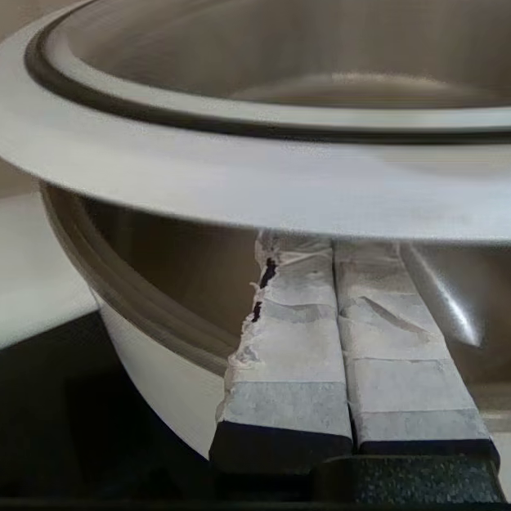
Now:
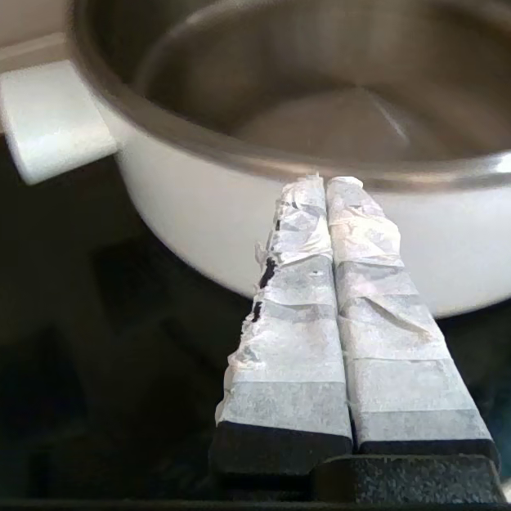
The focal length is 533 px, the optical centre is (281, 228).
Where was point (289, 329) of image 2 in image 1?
on the gripper
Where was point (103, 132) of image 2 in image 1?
[78, 287]
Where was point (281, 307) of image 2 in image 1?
on the gripper
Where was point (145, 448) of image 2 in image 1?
out of view
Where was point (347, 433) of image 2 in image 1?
on the gripper
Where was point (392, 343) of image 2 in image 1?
on the gripper
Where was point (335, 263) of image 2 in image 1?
on the gripper
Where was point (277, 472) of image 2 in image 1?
on the gripper
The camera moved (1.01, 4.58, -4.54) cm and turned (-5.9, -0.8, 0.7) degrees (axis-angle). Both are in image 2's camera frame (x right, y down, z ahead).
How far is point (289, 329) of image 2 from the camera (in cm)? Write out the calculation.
In image 1: it moves with the camera, so can't triangulate
Depth ≈ 8.9 cm
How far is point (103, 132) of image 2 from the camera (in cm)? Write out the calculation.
In image 1: (78, 287)
Lens distortion: small
Without the rotation = (78, 287) rotated by (5.9, 0.8, -0.7) degrees = (88, 234)
Disparity in y = 234 - 132 = 102 px
Pixels from centre = 234 - 228 = 6 px
Depth = (focal length · move down - pixels from centre · move ahead) / disparity = (533 · 4.58 - 6 · (-4.54)) / 102 = (2441.14 - (-27.24)) / 102 = 2468.38 / 102 = 24.2 cm
